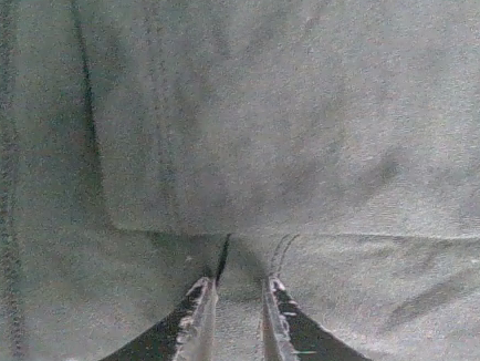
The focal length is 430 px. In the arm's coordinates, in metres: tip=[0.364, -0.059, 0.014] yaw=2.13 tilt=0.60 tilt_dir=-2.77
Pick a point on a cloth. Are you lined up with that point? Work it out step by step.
Cloth: at (378, 127)
Where the gripper would land, going straight down: (232, 284)
Error right in the picture ≈ 0.046 m
Error up in the picture ≈ 0.053 m
Picture right, in the arm's axes = (cos(yaw), sin(yaw)) = (cos(2.13), sin(2.13)) = (-0.531, 0.848)
Picture up, in the arm's axes = (-sin(yaw), cos(yaw)) = (-0.848, -0.531)
Move = error right × picture right + error up × picture up = 0.046 × (-0.531, 0.848) + 0.053 × (-0.848, -0.531) = (-0.069, 0.011) m
Target = tip + move = (0.364, -0.059) + (-0.069, 0.011) = (0.295, -0.048) m
Length of the move = √((-0.069)² + 0.011²) = 0.070 m
Lined up (within 0.02 m)? 0.070 ≥ 0.02, so no
